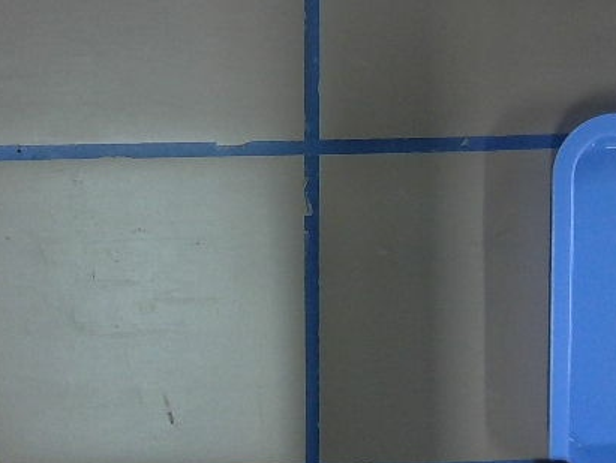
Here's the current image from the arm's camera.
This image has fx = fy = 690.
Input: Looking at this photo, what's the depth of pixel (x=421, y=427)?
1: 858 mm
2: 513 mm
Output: 2: 513 mm
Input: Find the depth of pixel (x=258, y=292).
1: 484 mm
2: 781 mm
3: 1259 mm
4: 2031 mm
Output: 1: 484 mm
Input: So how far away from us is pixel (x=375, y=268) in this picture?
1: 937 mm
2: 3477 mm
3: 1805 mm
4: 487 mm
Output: 4: 487 mm
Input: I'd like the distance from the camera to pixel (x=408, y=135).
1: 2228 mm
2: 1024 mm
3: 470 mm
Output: 3: 470 mm
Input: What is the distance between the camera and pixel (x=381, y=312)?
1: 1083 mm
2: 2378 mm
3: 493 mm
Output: 3: 493 mm
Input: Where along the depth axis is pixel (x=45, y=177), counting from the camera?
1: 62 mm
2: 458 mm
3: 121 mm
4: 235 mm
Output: 2: 458 mm
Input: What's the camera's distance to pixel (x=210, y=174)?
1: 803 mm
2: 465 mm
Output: 2: 465 mm
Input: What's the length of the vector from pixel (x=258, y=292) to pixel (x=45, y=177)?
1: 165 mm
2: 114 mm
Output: 1: 165 mm
